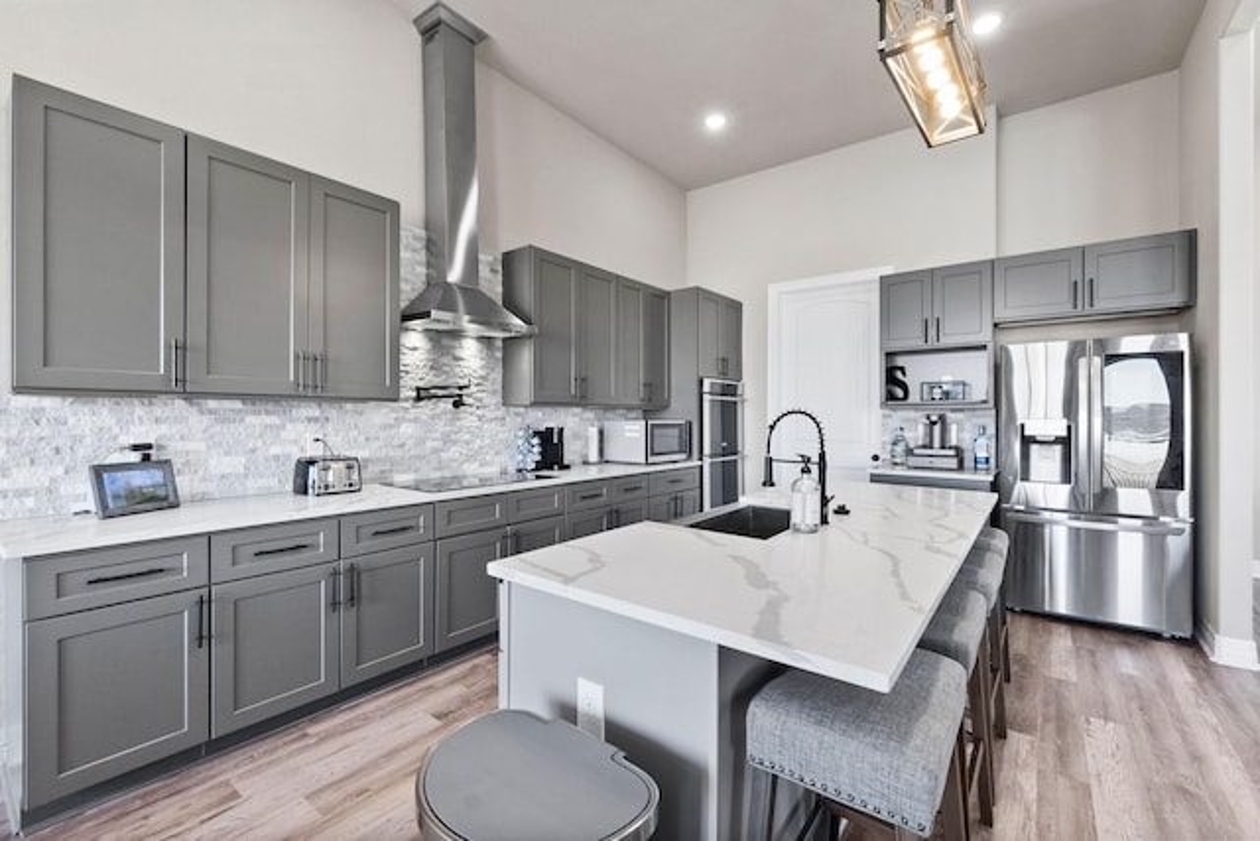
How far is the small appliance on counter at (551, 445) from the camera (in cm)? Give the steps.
Endpoints: (551, 426), (551, 470)
Physical size ≈ 31.9 cm
Size in pixels = 470 − 426 = 44 px
Focal length ≈ 570 px
Depth = focal length × physical size / size in pixels = 570 × 31.9 / 44 = 413.2 cm
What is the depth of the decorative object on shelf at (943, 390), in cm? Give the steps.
Endpoints: (920, 390), (971, 390)
Physical size ≈ 37.2 cm
Size in pixels = 971 − 920 = 51 px
Depth = focal length × physical size / size in pixels = 570 × 37.2 / 51 = 415.8 cm
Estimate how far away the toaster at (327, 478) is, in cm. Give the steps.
Endpoints: (292, 477), (362, 474)
Physical size ≈ 33.6 cm
Size in pixels = √((362 − 292)² + (477 − 474)²) = 70 px
Depth = focal length × physical size / size in pixels = 570 × 33.6 / 70 = 273.6 cm
